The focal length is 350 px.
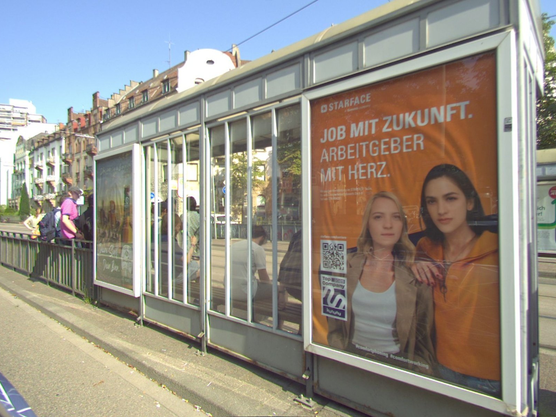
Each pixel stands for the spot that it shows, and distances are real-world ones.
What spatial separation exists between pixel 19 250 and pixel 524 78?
9.86 m

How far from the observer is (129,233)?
4304mm

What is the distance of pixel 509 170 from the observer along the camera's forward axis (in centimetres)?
175

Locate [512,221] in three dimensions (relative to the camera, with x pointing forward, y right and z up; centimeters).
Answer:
(173, 115, -6)

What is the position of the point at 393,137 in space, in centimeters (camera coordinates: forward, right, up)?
(213, 70, 42)

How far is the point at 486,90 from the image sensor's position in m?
1.82

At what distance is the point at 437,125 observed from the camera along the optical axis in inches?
76.7

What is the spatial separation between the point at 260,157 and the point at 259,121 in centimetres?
30

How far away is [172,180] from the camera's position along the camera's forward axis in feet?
12.6

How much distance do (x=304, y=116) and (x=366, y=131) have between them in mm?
594

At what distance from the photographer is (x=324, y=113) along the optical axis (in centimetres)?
246

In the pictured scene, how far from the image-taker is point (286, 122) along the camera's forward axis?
110 inches

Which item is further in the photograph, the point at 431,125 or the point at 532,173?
the point at 431,125

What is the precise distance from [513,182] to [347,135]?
981 mm

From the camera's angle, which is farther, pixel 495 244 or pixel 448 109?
pixel 448 109

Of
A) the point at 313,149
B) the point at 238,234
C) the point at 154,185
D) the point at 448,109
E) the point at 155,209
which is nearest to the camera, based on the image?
the point at 448,109

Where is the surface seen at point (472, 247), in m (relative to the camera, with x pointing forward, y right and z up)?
(1.82, 1.01, -0.20)

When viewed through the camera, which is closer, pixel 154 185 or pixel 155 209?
pixel 155 209

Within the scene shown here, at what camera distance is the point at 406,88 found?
2085mm

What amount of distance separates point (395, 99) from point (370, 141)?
28cm

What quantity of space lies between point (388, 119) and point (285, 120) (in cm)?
93

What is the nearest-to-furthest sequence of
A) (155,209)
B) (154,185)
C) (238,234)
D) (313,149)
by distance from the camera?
(313,149)
(238,234)
(155,209)
(154,185)

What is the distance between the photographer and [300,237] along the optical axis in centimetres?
307
